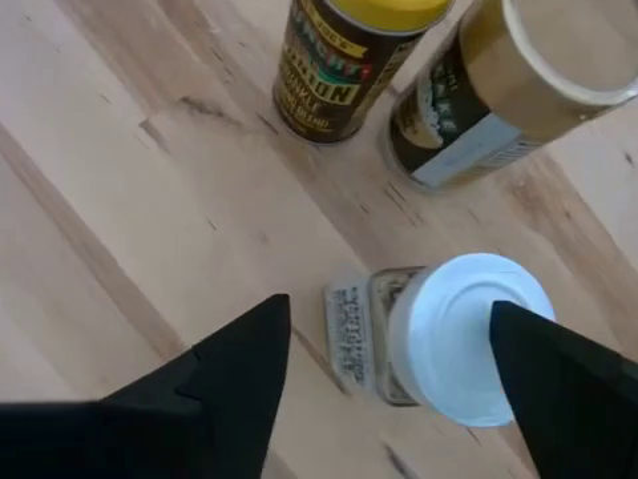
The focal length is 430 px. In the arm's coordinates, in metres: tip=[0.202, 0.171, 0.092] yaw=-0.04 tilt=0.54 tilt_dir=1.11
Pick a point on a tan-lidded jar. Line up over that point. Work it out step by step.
Tan-lidded jar: pixel (541, 60)
Where the gripper would land: (386, 315)
Error right in the picture ≈ 0.046 m
Error up in the picture ≈ 0.074 m
Picture right, in the arm's axes = (cos(yaw), sin(yaw)) = (cos(-0.04), sin(-0.04)) = (0.999, -0.040)
Picture up, in the arm's axes = (-sin(yaw), cos(yaw)) = (0.040, 0.999)
Move = error right × picture right + error up × picture up = 0.046 × (0.999, -0.040) + 0.074 × (0.040, 0.999) = (0.049, 0.072) m
New position = tip + move = (0.202, 0.171) + (0.049, 0.072) = (0.251, 0.243) m
Length of the move = √(0.049² + 0.072²) = 0.087 m
Already lined up (within 0.02 m)? 0.087 ≥ 0.02, so no
